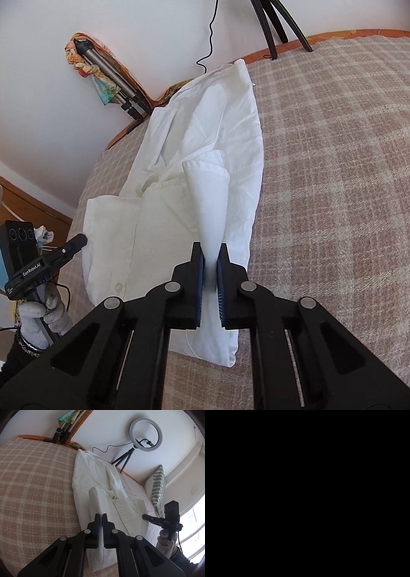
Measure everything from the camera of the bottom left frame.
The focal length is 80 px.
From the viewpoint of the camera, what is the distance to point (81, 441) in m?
0.354

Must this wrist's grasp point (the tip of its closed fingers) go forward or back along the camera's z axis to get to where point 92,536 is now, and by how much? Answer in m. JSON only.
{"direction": "back", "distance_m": 0.057}

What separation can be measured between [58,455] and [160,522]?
1.378ft

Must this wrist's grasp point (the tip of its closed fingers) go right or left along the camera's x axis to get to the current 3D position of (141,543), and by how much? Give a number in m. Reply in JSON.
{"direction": "right", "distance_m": 0.038}

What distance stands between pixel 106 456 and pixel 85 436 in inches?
8.08

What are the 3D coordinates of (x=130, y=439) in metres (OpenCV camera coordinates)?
(0.194, -0.379, 0.402)

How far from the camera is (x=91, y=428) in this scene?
30.4 cm

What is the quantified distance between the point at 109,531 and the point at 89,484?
0.158 m

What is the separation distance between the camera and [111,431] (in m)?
0.341

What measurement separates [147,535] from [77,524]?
324 mm

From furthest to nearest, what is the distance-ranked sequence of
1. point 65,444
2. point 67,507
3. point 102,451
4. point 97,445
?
point 102,451 → point 97,445 → point 65,444 → point 67,507

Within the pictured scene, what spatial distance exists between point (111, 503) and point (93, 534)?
5.67 inches

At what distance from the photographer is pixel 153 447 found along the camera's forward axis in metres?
0.375

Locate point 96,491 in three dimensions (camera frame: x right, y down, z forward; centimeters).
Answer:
(-0.8, -0.7, 14.4)

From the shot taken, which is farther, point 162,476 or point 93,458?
point 162,476

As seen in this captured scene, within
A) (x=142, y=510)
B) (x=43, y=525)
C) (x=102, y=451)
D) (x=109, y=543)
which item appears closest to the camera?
(x=109, y=543)

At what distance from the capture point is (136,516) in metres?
0.244

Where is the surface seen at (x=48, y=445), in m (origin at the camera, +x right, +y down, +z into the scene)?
(-0.218, -0.205, 0.217)

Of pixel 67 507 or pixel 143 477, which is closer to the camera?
pixel 67 507

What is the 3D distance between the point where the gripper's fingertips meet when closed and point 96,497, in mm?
33

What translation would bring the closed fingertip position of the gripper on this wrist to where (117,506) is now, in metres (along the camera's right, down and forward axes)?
(0.047, -0.003, 0.088)

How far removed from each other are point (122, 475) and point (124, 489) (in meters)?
0.187

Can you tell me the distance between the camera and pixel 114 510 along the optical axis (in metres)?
0.208

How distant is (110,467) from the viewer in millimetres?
395

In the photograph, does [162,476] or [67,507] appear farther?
[162,476]

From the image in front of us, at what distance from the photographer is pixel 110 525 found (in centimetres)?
9.1

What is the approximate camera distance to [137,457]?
1.845ft
